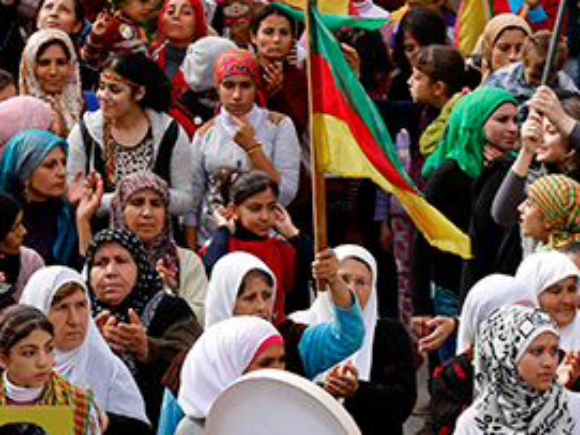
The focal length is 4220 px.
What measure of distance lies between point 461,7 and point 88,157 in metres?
4.93

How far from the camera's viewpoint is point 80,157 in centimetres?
1775

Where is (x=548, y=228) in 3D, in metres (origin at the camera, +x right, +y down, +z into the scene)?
(0.97, 0.04, 15.80)

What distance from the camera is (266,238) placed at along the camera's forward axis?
53.6ft

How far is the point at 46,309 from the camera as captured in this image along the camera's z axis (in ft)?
44.8

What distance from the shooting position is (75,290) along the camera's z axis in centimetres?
1372

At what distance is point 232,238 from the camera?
1634 centimetres

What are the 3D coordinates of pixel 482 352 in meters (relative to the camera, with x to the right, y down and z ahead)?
(0.58, 0.41, 12.82)

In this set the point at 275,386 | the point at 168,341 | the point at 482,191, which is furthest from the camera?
the point at 482,191

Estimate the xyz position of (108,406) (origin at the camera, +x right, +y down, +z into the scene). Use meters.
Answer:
(-0.60, 0.62, 13.84)

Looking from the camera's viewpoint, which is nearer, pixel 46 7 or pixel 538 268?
pixel 538 268

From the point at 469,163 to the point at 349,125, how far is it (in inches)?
127

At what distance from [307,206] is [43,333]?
6457 millimetres

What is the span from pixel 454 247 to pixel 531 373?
8.00ft

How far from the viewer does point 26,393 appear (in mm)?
13021

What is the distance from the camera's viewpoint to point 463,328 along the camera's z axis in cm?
1420

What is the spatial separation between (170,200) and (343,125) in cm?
287

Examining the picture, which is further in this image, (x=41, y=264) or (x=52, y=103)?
(x=52, y=103)

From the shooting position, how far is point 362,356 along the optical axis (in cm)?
1384

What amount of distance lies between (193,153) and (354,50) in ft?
6.30

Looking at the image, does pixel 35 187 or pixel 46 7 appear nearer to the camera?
pixel 35 187

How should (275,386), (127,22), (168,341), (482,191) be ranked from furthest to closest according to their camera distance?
(127,22), (482,191), (168,341), (275,386)

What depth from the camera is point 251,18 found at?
65.6ft
